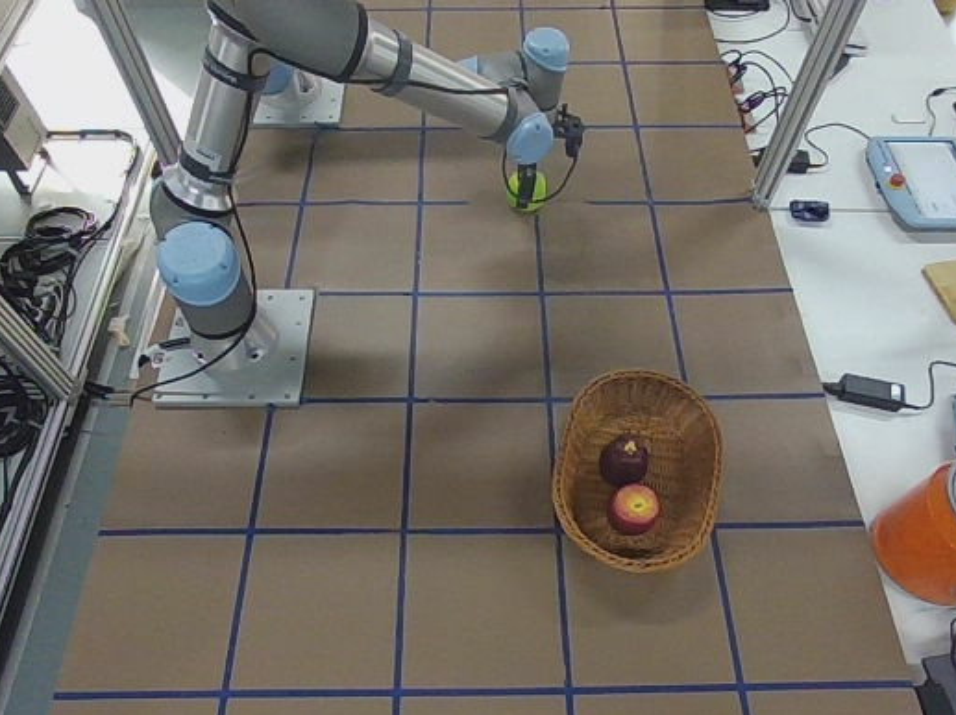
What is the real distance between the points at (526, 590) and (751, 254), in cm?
82.1
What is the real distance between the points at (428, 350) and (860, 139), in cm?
120.7
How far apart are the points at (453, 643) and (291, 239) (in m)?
0.865
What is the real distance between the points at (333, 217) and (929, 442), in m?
1.206
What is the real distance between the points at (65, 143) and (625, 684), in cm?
274.7
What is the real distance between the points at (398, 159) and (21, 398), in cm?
129.9
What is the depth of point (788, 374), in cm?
120.0
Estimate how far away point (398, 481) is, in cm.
110.6
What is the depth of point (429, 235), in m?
1.379
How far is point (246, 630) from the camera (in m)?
0.987
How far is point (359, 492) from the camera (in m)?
1.094
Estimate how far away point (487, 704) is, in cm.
93.7
